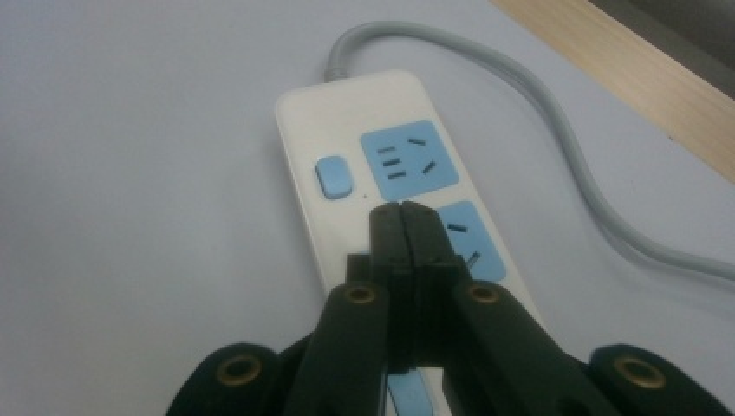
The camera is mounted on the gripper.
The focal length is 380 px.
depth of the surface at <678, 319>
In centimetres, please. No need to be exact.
About 17cm.
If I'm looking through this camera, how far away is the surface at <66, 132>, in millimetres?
About 187mm.
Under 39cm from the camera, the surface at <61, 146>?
Yes.
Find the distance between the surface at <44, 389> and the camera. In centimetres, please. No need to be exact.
About 14cm.
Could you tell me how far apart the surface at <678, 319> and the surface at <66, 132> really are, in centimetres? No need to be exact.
About 31cm.
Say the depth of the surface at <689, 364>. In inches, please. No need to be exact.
About 6in.
